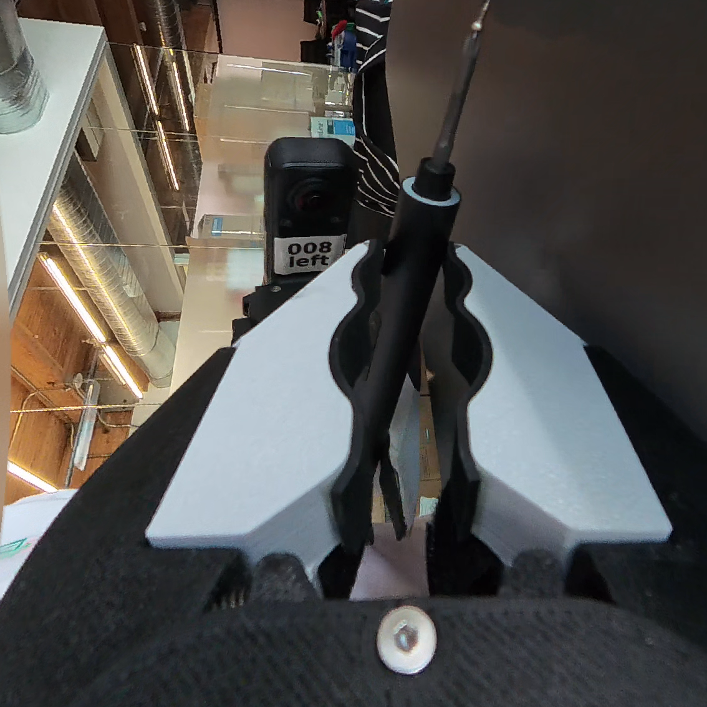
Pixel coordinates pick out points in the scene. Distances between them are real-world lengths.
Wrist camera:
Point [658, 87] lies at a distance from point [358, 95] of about 1131 mm.
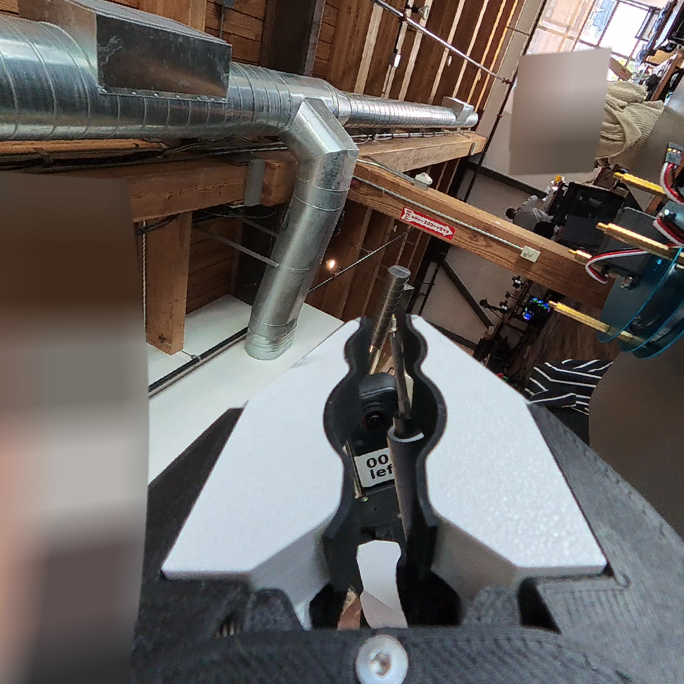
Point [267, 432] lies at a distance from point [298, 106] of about 3039 mm.
